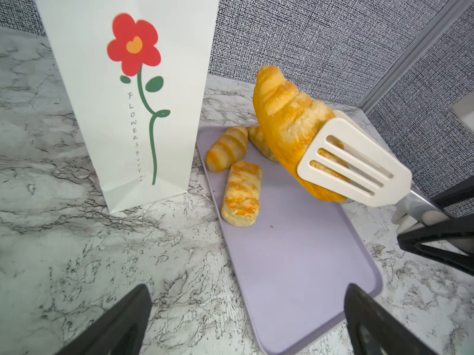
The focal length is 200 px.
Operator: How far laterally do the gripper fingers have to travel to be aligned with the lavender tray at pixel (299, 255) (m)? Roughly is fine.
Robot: 0.09 meters to the right
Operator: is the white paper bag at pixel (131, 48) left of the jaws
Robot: Yep
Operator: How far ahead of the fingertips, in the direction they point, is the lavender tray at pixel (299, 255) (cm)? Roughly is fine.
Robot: 19 centimeters
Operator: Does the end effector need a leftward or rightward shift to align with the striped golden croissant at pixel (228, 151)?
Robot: Left
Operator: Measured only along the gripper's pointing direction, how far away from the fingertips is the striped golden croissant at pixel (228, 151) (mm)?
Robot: 288 millimeters
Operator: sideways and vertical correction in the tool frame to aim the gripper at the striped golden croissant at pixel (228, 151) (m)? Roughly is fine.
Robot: 0.03 meters to the left, 0.03 meters down
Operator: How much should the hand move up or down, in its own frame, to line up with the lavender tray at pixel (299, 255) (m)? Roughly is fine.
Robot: 0.17 meters down
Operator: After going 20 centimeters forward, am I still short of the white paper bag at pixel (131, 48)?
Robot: Nope
